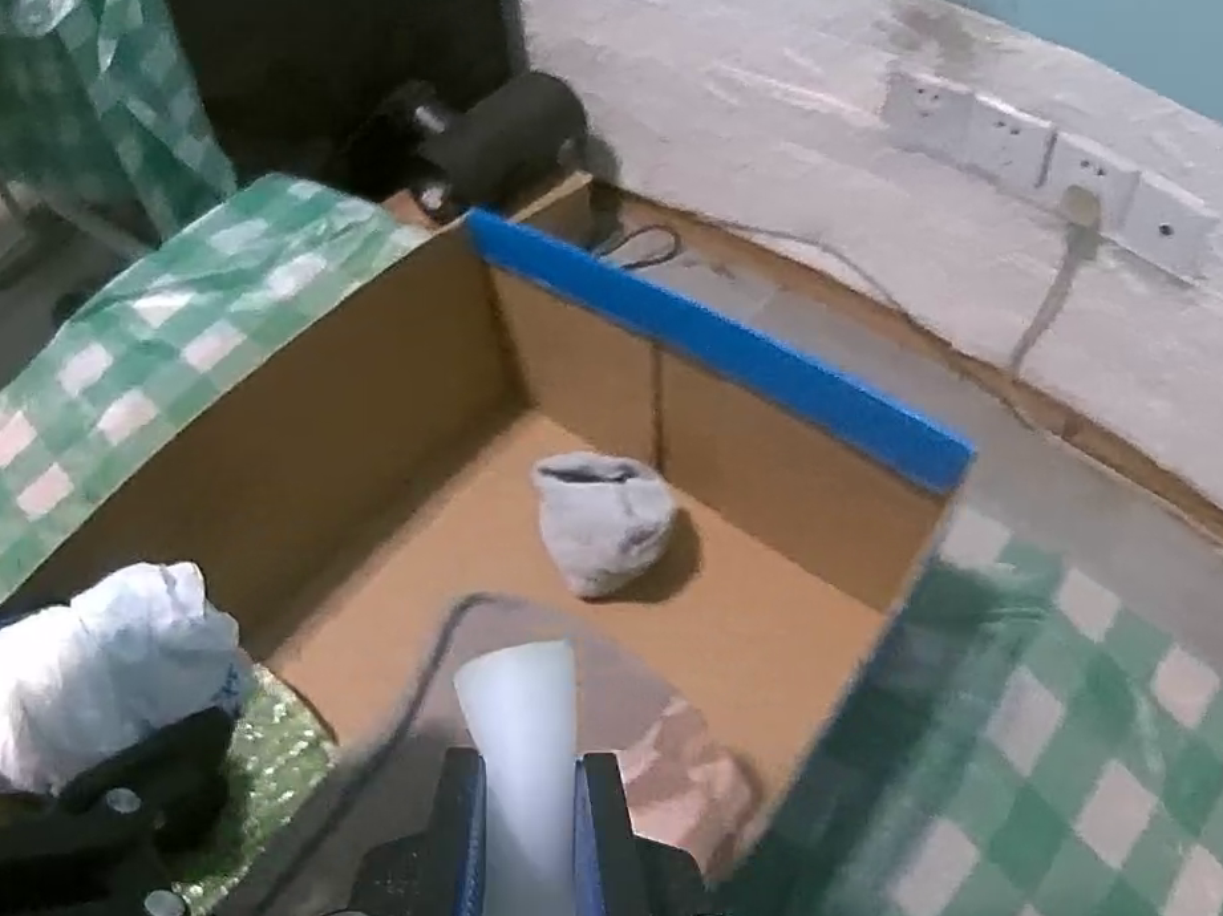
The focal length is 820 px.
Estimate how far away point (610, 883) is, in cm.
8.9
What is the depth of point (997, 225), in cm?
67.4
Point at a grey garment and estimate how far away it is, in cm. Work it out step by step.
Pixel: (603, 507)
Opposite edges: (599, 455), (616, 592)
Apparent size = sqrt((616 - 599)^2 + (592 - 455)^2) = 138 px
Real size: about 5.4 cm
Distance = focal length * real size / apparent size = 820 * 5.4 / 138 = 32.1 cm
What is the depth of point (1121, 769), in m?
0.255
